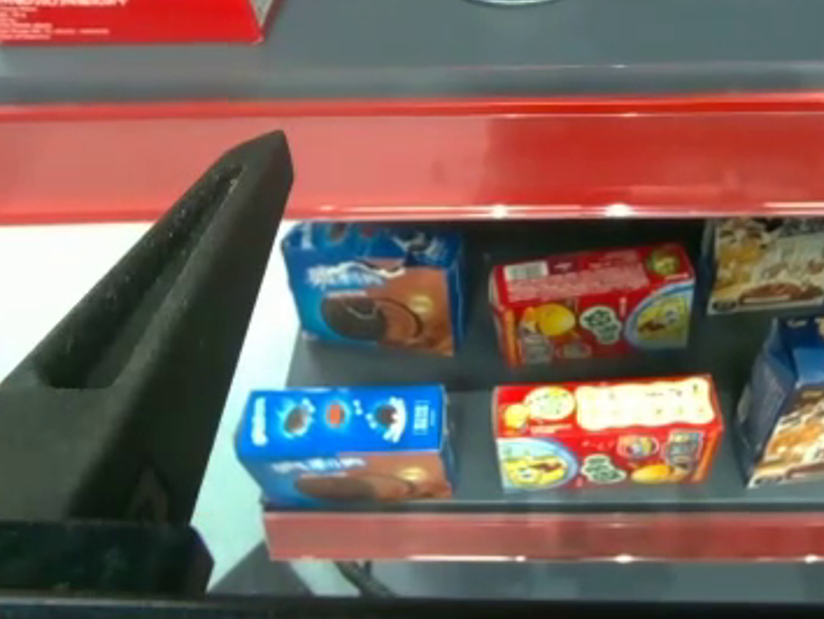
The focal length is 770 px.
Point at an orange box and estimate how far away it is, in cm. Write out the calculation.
Position in the image: (606, 431)
Edges: (497, 439), (722, 427)
Span in pixels = sqrt((722 - 497)**2 + (439 - 427)**2) = 225 px
Real span ~ 15.5 cm
Depth = focal length * real span / span in pixels = 770 * 15.5 / 225 = 53.0 cm
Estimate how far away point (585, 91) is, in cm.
25.2
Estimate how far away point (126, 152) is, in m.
0.254
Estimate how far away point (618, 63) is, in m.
0.250
